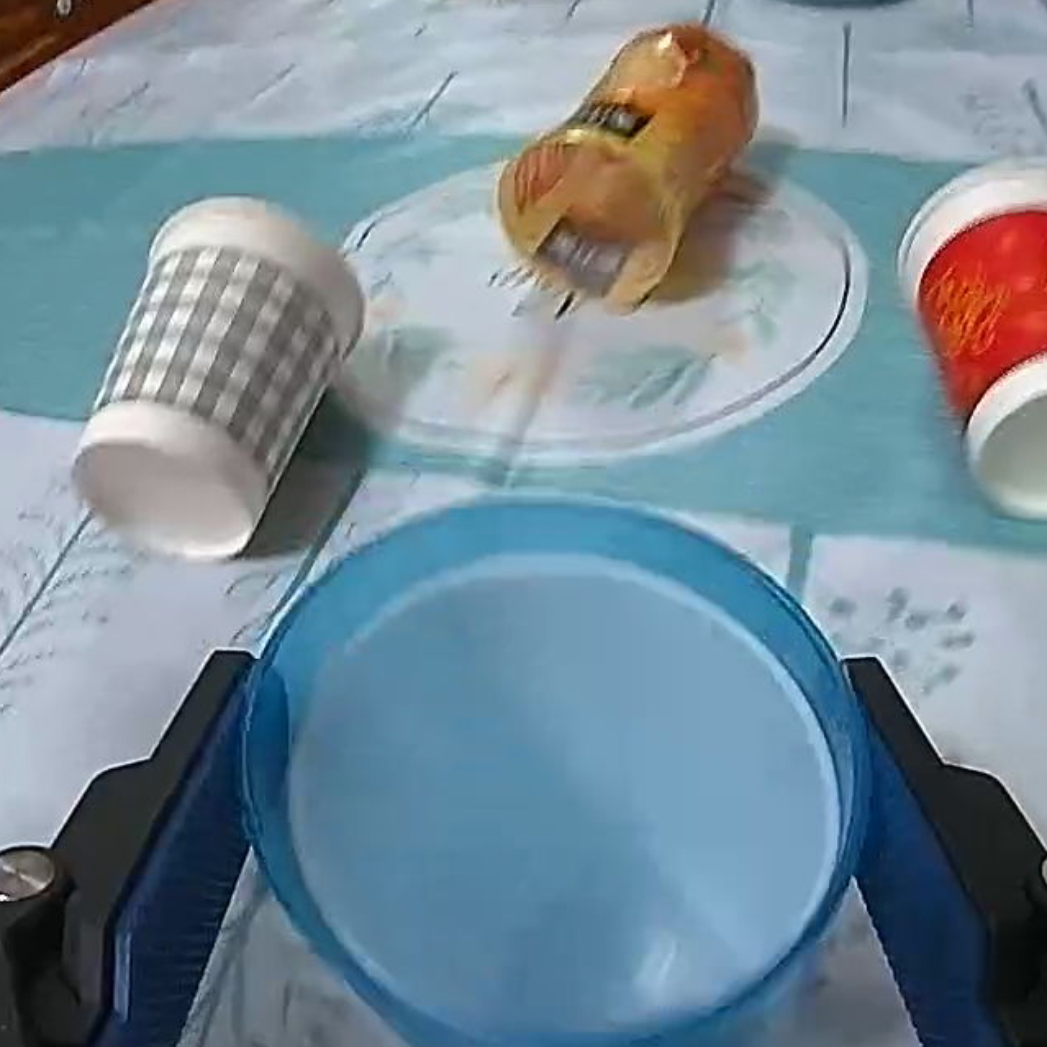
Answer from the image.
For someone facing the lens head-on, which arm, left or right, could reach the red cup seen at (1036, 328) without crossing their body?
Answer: left
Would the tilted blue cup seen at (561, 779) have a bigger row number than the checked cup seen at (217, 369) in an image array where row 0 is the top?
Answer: yes
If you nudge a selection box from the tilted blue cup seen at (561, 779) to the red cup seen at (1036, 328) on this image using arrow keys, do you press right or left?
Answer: right
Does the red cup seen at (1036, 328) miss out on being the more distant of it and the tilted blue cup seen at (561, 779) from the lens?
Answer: no
